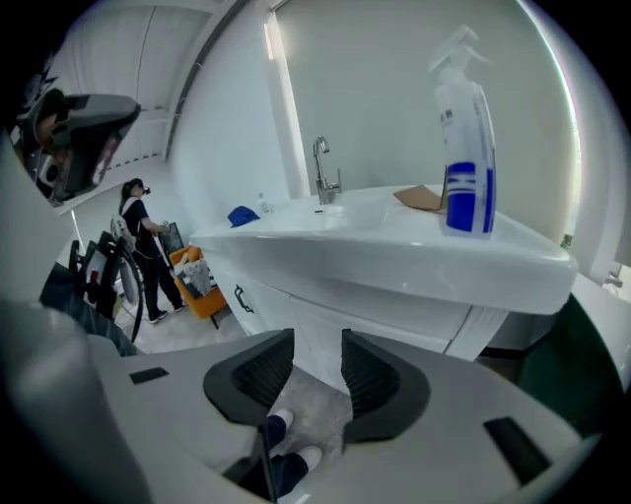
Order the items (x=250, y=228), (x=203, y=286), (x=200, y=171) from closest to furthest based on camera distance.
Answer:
(x=250, y=228)
(x=203, y=286)
(x=200, y=171)

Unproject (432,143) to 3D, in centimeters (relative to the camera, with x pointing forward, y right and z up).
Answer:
(43.8, 51.0, 49.6)

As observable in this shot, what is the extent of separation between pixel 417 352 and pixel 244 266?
42.0cm

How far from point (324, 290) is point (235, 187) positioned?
1.270 meters

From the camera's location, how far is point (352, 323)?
23.3 cm

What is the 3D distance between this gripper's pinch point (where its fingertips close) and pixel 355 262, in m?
0.073

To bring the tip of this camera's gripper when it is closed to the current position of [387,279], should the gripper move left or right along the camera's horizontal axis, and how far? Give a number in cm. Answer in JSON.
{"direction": "right", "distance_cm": 7.3}

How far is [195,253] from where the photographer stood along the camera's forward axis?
1.788 m

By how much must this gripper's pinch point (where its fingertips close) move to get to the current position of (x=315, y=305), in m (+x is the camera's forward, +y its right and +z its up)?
(0.169, 0.008, -0.040)

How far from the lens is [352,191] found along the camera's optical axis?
22.38 inches

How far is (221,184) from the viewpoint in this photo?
1209mm

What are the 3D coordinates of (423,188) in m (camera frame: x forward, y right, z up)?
(0.388, 0.354, 0.225)

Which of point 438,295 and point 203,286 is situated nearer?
point 438,295

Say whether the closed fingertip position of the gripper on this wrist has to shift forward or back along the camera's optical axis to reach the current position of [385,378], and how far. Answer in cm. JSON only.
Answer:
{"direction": "back", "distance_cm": 4.9}

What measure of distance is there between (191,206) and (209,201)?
1.125 m

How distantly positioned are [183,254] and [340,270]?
2.884m

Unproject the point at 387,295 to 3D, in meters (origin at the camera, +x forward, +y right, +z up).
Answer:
(0.171, 0.092, -0.048)

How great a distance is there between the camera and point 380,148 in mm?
575

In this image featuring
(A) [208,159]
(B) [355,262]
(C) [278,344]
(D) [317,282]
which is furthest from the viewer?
(A) [208,159]

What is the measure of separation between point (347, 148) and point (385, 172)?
23.7cm

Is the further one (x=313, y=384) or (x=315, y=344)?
(x=313, y=384)

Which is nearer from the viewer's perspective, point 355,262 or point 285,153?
point 355,262

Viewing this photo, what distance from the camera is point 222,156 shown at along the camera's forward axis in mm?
1026

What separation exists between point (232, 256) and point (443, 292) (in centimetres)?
36.9

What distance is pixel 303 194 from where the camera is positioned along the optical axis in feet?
2.885

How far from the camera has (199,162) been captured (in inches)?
53.09

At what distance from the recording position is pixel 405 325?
17.3 cm
